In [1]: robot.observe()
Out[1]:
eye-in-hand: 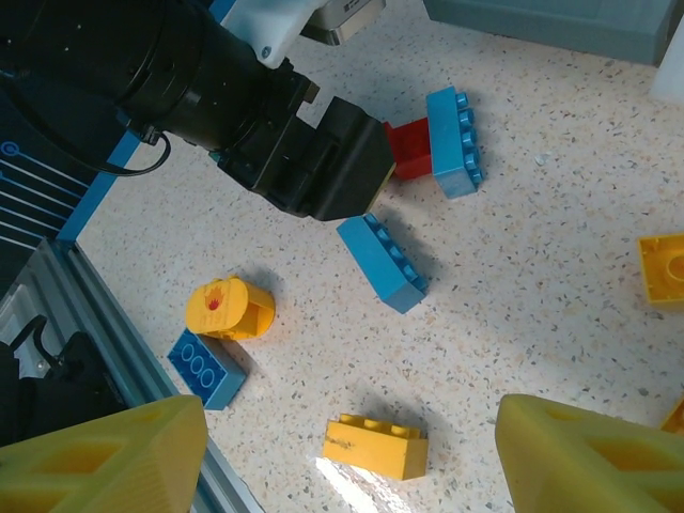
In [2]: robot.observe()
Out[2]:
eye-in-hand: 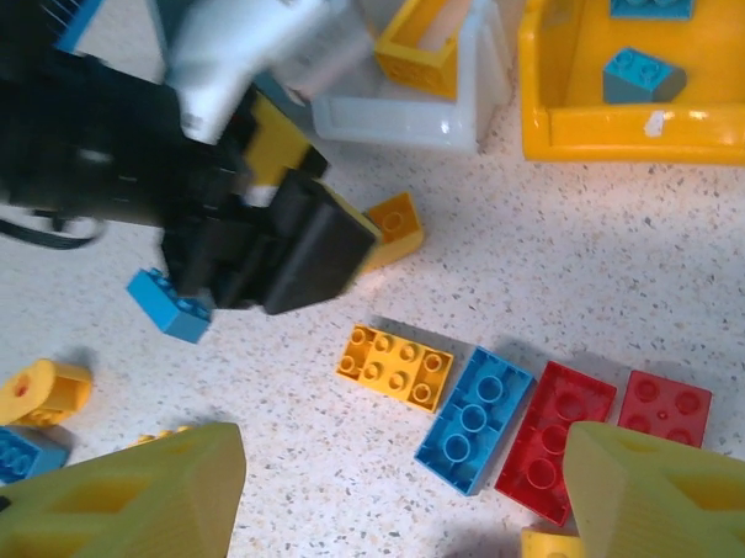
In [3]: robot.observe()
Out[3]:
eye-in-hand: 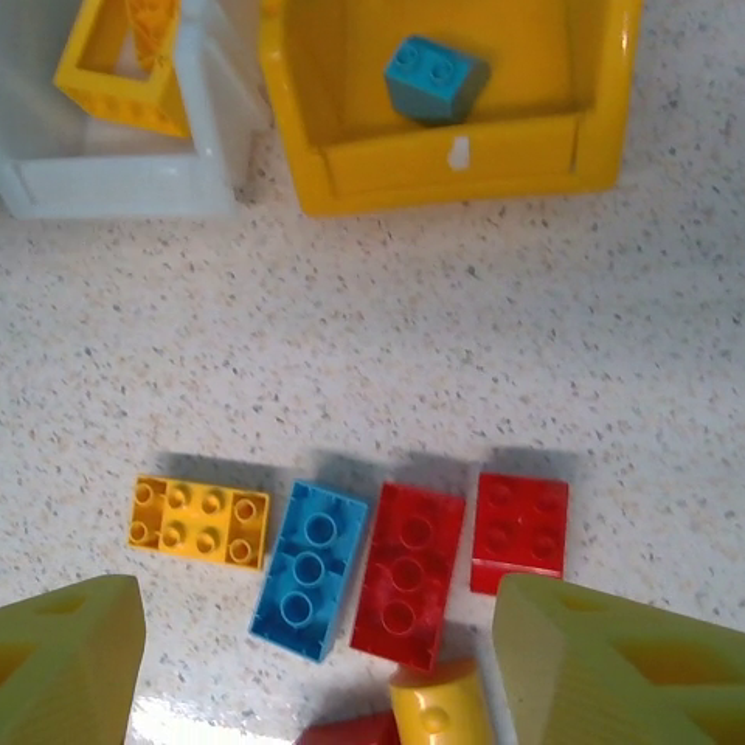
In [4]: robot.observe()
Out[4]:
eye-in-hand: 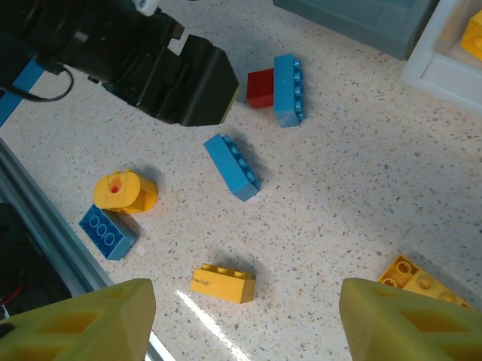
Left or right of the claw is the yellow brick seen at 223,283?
left
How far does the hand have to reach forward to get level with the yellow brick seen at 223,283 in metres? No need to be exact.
0.11 m
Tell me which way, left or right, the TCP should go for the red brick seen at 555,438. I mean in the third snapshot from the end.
right
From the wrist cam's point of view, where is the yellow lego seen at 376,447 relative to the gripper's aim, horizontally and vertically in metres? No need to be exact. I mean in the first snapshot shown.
right 0.02 m; down 0.11 m
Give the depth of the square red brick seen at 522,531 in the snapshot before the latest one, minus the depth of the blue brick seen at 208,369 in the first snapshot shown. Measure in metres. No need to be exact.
-0.08 m
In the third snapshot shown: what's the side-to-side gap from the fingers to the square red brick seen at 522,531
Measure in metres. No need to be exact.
right 0.08 m
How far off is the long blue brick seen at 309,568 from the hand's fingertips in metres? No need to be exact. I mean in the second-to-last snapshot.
0.15 m
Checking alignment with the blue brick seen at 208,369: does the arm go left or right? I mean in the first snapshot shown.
left
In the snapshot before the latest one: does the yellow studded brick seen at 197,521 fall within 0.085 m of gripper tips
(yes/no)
no
